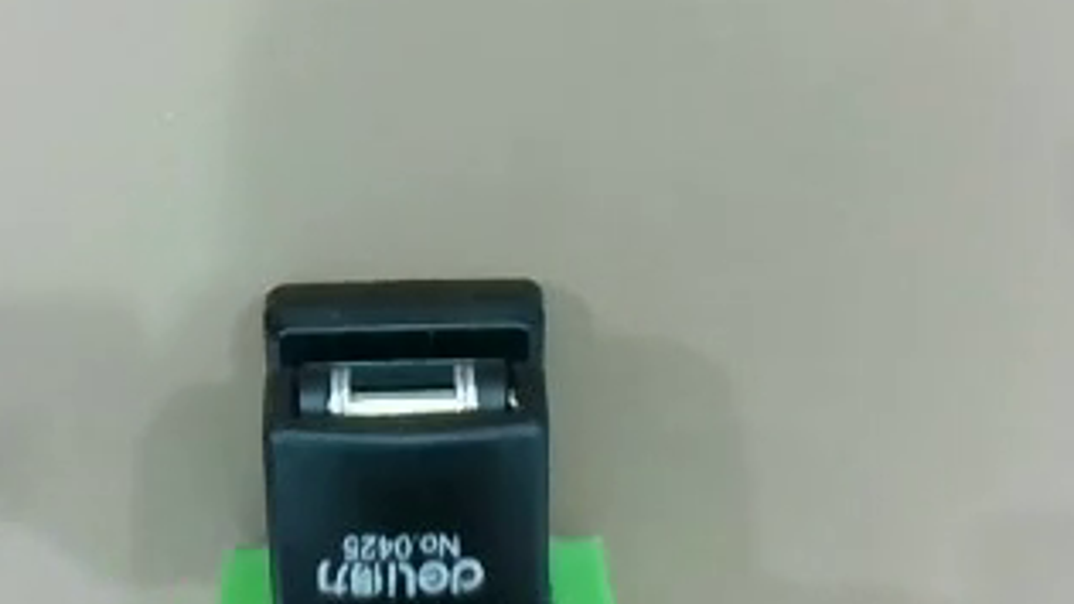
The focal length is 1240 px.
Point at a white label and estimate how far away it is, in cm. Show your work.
Pixel: (380, 564)
Edge pixels: (318, 566), (482, 566)
Size in pixels = 482 - 318 = 164 px
Real size ≈ 1.5 cm
Distance from the camera = focal length * real size / size in pixels = 1240 * 1.5 / 164 = 11.3 cm
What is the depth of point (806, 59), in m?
0.134
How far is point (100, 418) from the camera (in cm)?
15.4
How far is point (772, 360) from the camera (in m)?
0.149
